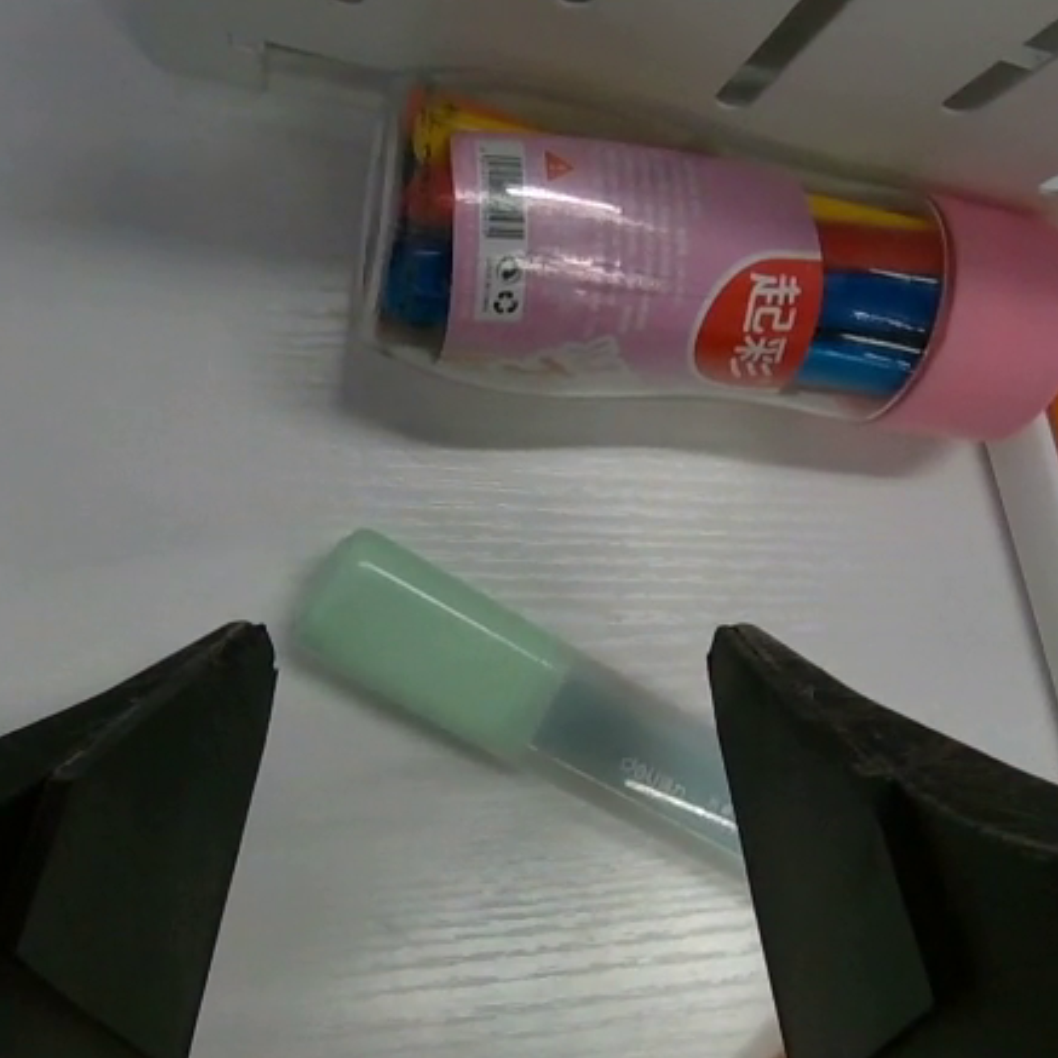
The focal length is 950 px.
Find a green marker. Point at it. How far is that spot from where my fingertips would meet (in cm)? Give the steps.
Where the fingertips would meet: at (487, 642), depth ≈ 14.9 cm
Green marker: at (386, 621), depth ≈ 15.9 cm
Forward = object depth − fingertip depth = 15.9 − 14.9 = 1.0 cm
Right of the fingertips ≈ -1.7 cm
Down from the fingertips ≈ -0.3 cm
Straight-line distance = √(forward² + right² + down²) = √(1.0² + (-1.7)² + (-0.3)²) = 2.0 cm
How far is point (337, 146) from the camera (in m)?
0.174
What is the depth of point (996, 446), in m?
0.200
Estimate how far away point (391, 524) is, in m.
0.174
